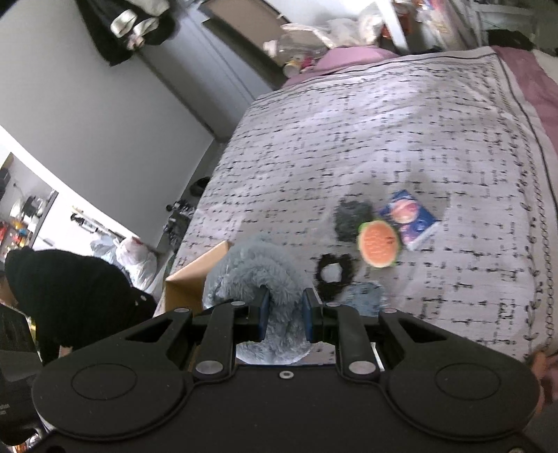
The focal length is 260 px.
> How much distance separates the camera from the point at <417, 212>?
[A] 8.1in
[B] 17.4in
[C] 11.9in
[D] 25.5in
C
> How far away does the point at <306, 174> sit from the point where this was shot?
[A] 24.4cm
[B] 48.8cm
B
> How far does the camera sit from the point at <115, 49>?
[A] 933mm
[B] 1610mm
A
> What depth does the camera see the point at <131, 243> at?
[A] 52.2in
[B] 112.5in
A
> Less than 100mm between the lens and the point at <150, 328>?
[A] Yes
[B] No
A
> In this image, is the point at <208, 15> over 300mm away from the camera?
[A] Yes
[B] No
A
